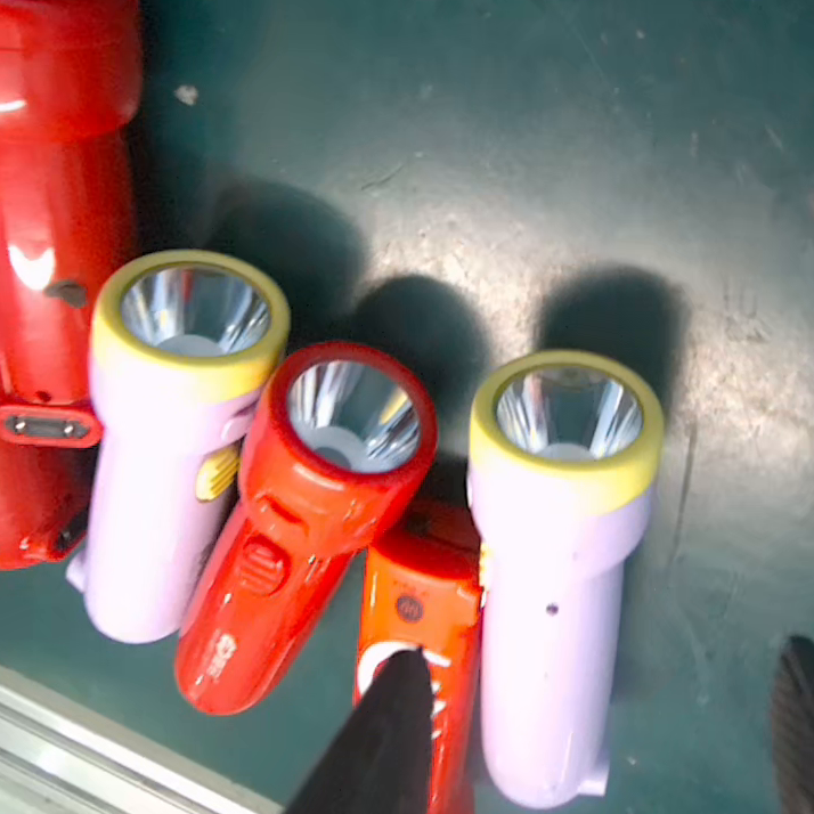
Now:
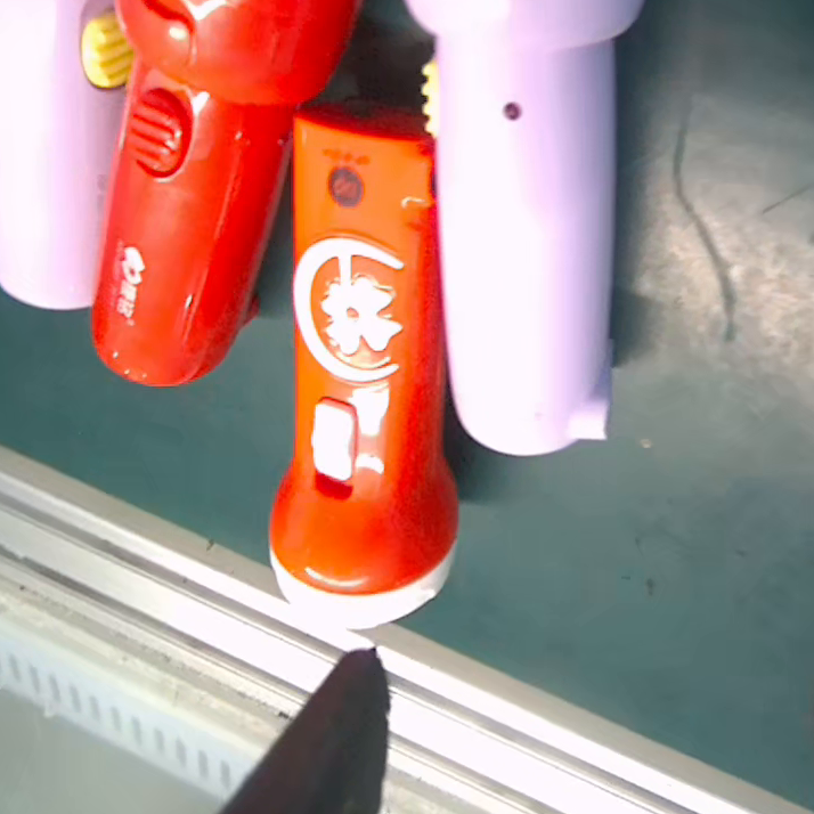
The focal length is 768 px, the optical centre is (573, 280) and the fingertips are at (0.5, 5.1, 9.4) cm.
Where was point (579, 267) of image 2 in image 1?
[592, 697]
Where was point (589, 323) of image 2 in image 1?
[596, 726]
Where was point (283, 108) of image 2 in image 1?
[360, 548]
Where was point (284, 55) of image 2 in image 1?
[368, 528]
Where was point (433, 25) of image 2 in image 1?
[494, 548]
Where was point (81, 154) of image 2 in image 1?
[182, 545]
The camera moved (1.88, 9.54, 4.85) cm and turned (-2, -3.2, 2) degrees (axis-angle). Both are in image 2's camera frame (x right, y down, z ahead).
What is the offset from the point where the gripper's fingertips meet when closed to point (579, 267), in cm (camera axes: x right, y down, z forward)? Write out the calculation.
Same point in image 1: (592, 697)
Lens distortion: small, but non-square pixels can throw off triangulation
Estimated depth ~ 15.7 cm
Right of the camera = (x - centre x) * depth / focal length = (579 - 573) * 15.7 / 768 = 0.1 cm
Down from the camera = (y - centre y) * depth / focal length = (267 - 280) * 15.7 / 768 = -0.3 cm
From the fingertips = (right, down, depth) - fingertips = (0.1, -0.3, 15.7) - (0.5, 5.1, 9.4) = (-0.4, -5.4, 6.3) cm
Would closing now pinch that exact spot? no
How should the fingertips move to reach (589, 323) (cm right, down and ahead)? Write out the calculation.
Same point in image 1: (596, 726)
Lens distortion: small, but non-square pixels can throw off triangulation
Estimated depth ~ 16.5 cm
Right of the camera = (x - centre x) * depth / focal length = (589 - 573) * 16.5 / 768 = 0.3 cm
Down from the camera = (y - centre y) * depth / focal length = (323 - 280) * 16.5 / 768 = 0.9 cm
From the fingertips = (right, down, depth) - fingertips = (0.3, 0.9, 16.5) - (0.5, 5.1, 9.4) = (-0.2, -4.2, 7.1) cm
Would closing now pinch that exact spot? no
